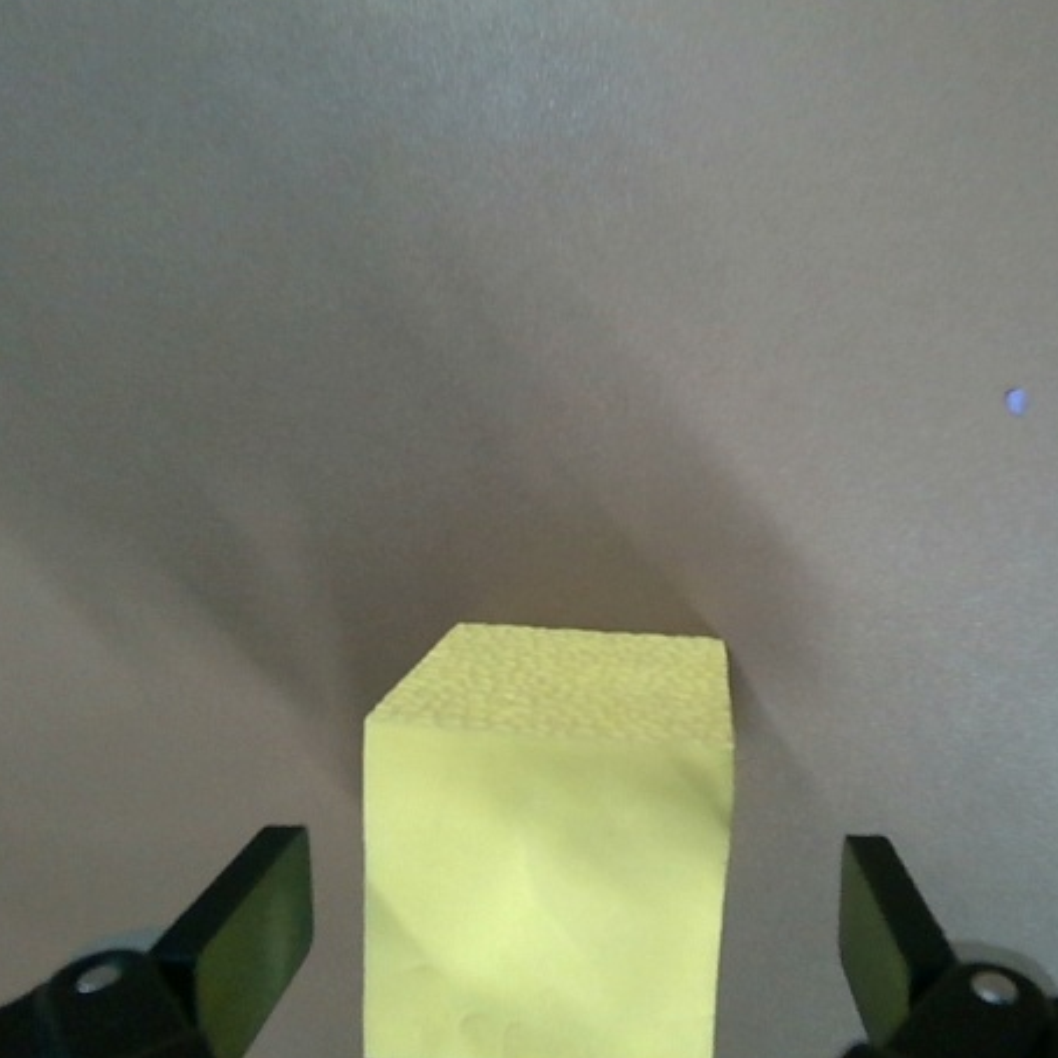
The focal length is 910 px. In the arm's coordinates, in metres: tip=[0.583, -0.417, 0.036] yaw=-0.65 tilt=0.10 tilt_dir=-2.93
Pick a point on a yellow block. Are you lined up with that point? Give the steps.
Yellow block: pixel (551, 868)
Going straight down, the gripper lands at: (577, 880)
Error right in the image ≈ -0.001 m
Error up in the image ≈ 0.013 m
Image right, in the arm's axes = (cos(yaw), sin(yaw)) = (cos(-0.65), sin(-0.65)) = (0.796, -0.605)
Image up, in the arm's axes = (-sin(yaw), cos(yaw)) = (0.605, 0.796)
Move = error right × image right + error up × image up = -0.001 × (0.796, -0.605) + 0.013 × (0.605, 0.796) = (0.007, 0.011) m
Target = tip + move = (0.583, -0.417) + (0.007, 0.011) = (0.590, -0.406) m
Distance to move = √(0.007² + 0.011²) = 0.013 m
Lined up (within 0.02 m)? 0.013 < 0.02, so yes
